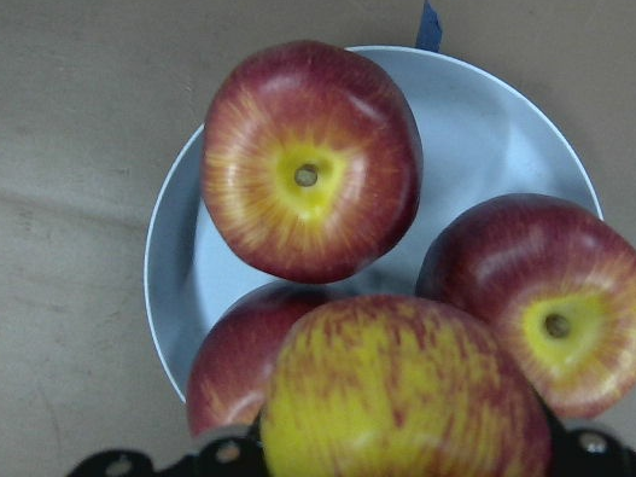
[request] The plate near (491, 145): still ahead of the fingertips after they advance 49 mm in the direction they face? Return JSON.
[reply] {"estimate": true}
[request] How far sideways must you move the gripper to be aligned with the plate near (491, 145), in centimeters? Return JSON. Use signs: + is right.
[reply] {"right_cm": 4.2}
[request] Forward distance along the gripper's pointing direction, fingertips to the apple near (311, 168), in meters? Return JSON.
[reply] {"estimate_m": 0.007}
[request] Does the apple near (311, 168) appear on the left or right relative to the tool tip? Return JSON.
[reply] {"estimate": "left"}
